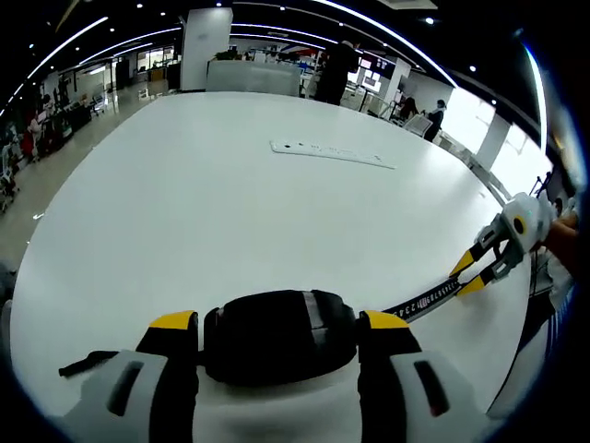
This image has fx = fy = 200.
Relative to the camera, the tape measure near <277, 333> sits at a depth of 7.6 cm.
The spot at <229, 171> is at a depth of 26.8 cm.
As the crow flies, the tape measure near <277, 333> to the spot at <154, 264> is 14.6 cm.
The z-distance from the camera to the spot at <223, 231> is 19.6 cm.
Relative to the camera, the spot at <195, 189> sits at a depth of 23.0 cm.
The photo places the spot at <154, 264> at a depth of 15.3 cm.
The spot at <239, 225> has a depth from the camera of 20.5 cm.
